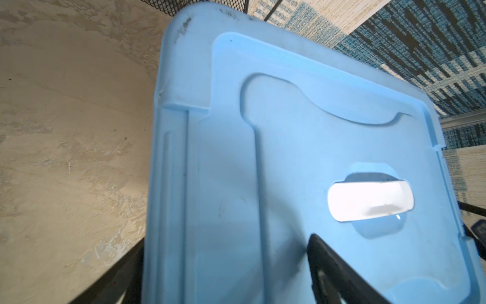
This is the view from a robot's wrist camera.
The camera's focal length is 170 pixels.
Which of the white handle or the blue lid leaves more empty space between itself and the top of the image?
the white handle
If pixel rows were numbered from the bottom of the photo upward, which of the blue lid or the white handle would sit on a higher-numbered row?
the blue lid
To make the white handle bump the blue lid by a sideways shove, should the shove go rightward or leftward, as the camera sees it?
leftward
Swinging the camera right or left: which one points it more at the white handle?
right
